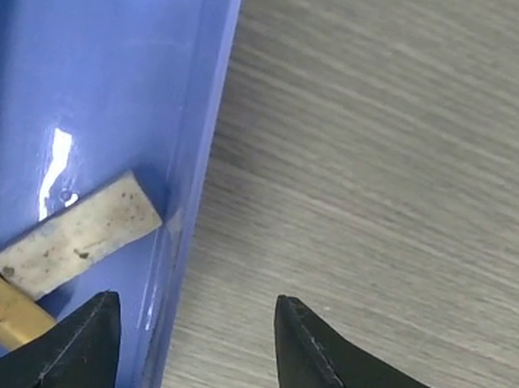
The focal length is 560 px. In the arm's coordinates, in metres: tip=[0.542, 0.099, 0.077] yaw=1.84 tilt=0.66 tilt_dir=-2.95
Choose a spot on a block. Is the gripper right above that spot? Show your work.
Block: at (73, 240)
Spot straight below the gripper: (189, 256)
Error right in the image ≈ -0.039 m
Error up in the image ≈ 0.010 m
Image right, in the arm's axes = (cos(yaw), sin(yaw)) = (cos(1.84), sin(1.84)) = (-0.266, 0.964)
Image up, in the arm's axes = (-sin(yaw), cos(yaw)) = (-0.964, -0.266)
Move = error right × image right + error up × image up = -0.039 × (-0.266, 0.964) + 0.010 × (-0.964, -0.266) = (0.001, -0.040) m
Target = tip + move = (0.542, 0.099) + (0.001, -0.040) = (0.543, 0.059) m
Distance to move = √(0.001² + (-0.040)²) = 0.040 m
Lined up (within 0.02 m)? 0.040 ≥ 0.02, so no
